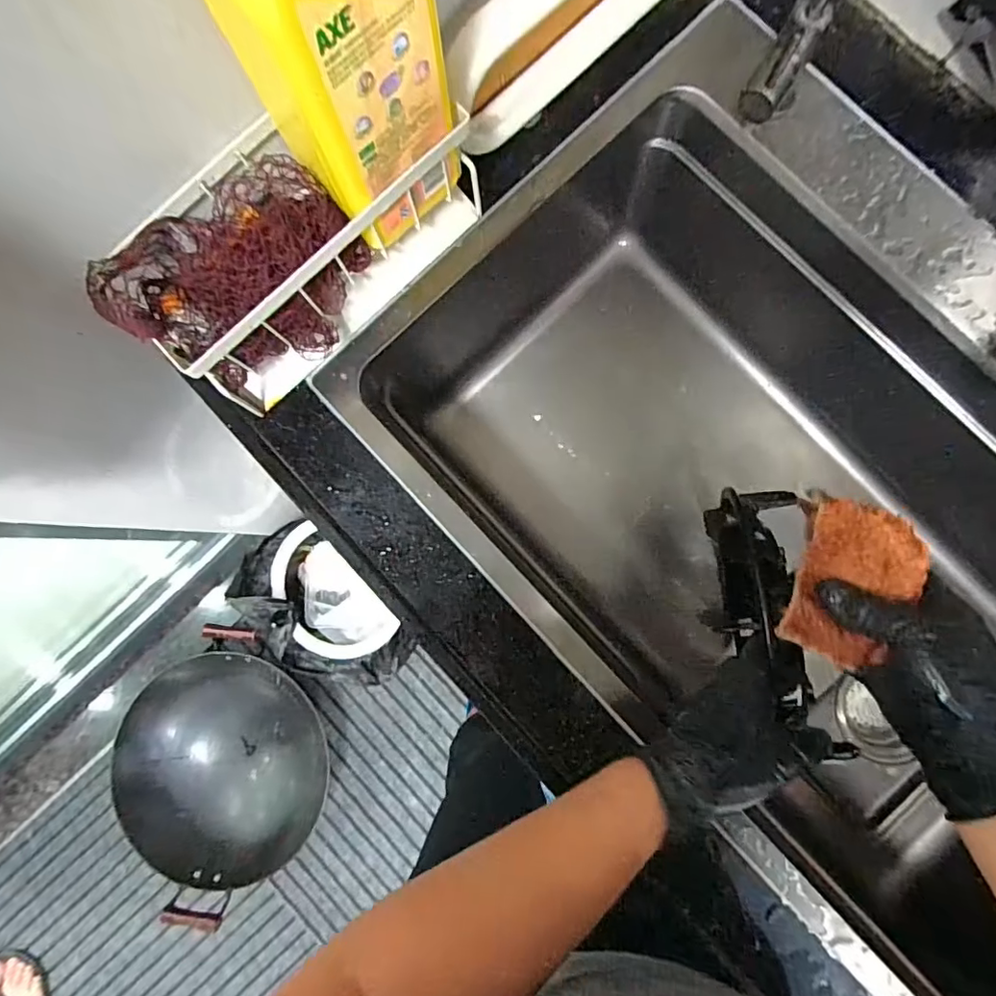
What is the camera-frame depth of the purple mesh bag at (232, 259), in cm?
37.4
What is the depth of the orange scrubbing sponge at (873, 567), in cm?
34.7
